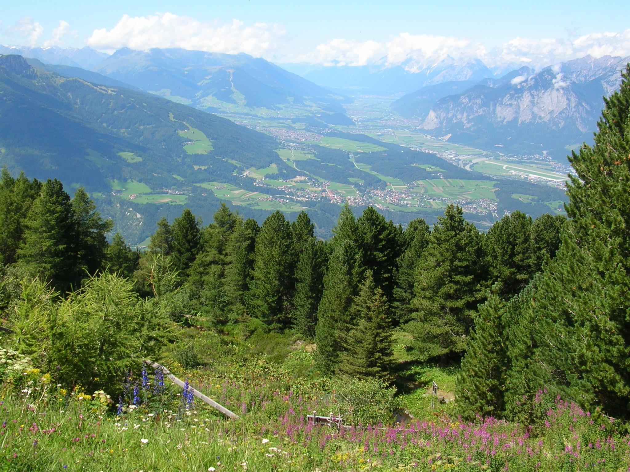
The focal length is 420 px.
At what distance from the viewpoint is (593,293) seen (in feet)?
38.8

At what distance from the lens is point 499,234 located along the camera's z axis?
3278cm

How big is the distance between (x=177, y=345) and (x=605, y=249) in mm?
16825

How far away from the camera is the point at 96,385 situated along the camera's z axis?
925cm

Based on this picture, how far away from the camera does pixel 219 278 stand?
4178 centimetres

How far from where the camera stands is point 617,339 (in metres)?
10.9

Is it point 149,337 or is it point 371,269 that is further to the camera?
point 371,269

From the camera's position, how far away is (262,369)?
78.2ft

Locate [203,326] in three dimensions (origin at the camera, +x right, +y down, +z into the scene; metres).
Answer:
(-9.85, 8.03, 37.34)

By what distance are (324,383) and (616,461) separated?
15169 mm

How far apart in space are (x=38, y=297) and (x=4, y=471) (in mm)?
8981

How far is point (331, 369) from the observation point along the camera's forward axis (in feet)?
82.1

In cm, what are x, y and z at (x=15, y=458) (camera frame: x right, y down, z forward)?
(-294, 217, 414)

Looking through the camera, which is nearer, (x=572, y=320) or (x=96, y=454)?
(x=96, y=454)

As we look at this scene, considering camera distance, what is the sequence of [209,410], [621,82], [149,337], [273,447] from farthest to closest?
[621,82] > [149,337] > [209,410] > [273,447]

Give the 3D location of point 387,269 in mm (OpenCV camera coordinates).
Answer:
(6214, 2849, 36406)

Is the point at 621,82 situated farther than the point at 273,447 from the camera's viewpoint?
Yes

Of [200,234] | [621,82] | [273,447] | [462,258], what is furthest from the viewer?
[200,234]

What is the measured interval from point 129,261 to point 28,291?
1896 inches

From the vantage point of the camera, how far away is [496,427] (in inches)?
478

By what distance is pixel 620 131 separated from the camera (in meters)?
14.8

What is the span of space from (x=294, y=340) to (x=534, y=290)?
781 inches

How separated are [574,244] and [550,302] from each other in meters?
2.41
